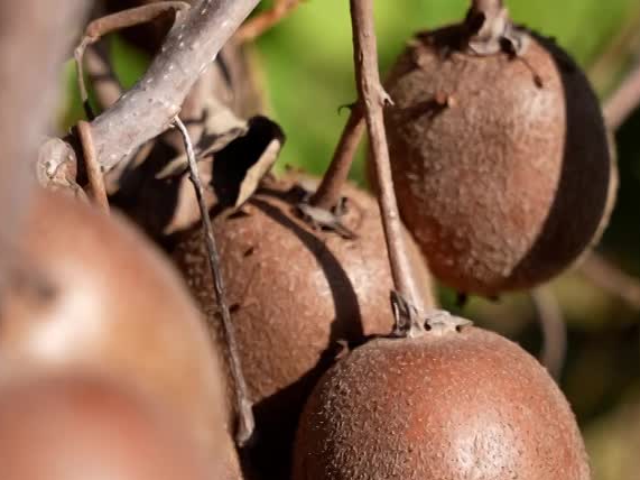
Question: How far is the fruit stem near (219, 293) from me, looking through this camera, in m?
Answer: 0.388 m

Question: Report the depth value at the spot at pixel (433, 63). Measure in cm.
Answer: 44.6 cm

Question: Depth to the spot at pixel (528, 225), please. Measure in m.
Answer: 0.441 m

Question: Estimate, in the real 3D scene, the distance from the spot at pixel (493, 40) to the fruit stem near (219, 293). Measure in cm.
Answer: 8.5 cm

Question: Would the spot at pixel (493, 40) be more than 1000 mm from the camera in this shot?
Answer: no

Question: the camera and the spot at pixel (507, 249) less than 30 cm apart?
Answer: no

